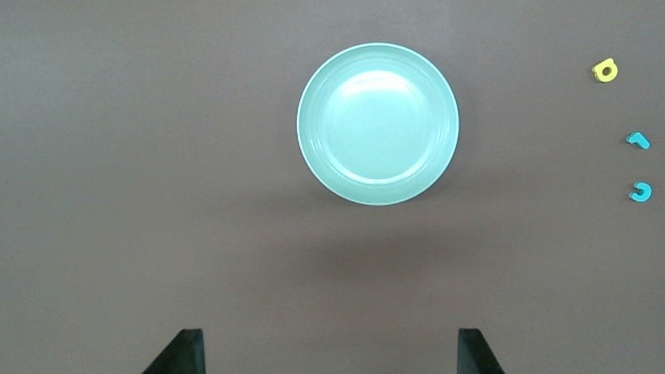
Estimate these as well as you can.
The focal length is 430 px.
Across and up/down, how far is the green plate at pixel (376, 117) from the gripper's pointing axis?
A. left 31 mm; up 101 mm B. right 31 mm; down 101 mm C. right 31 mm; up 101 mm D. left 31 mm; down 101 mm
C.
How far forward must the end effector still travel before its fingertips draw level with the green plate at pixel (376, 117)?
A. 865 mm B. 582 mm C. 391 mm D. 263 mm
C.
